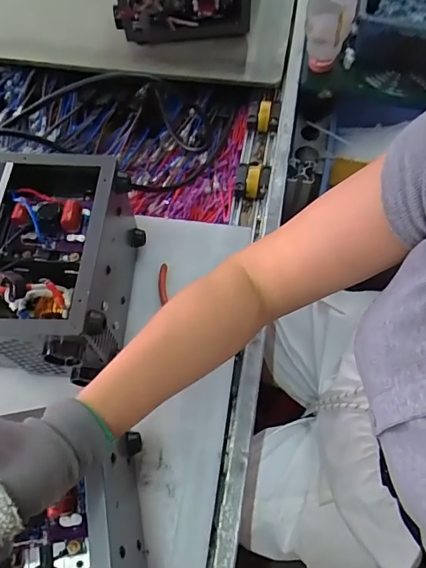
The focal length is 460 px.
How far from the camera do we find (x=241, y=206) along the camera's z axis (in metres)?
0.700

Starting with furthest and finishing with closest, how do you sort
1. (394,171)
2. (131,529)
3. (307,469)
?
(307,469) > (131,529) > (394,171)

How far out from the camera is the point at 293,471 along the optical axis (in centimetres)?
59.3

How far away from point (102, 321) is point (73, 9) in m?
0.818

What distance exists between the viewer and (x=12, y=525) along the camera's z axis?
0.226 meters

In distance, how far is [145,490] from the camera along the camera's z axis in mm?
481

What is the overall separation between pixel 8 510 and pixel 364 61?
0.755 metres

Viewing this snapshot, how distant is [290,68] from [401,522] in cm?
68.6

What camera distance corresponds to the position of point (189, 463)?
491 millimetres

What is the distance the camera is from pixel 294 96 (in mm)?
741

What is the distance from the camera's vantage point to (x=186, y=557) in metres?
0.460

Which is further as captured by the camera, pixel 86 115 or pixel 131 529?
pixel 86 115

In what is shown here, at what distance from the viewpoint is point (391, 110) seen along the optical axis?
78.1 centimetres

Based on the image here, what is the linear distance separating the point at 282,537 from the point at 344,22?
2.300ft

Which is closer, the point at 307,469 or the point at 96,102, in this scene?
the point at 307,469

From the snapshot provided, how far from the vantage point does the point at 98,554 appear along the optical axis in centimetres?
33.8

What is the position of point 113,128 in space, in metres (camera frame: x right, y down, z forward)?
(-0.169, -0.262, 0.788)

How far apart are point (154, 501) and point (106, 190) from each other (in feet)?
1.090

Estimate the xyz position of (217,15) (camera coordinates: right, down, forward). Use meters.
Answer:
(0.008, -0.443, 0.782)

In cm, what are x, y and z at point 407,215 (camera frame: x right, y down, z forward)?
(12.6, -4.4, 30.2)

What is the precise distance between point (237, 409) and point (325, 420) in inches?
4.82

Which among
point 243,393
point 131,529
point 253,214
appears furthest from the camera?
point 253,214

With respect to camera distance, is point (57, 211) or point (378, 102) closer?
point (57, 211)
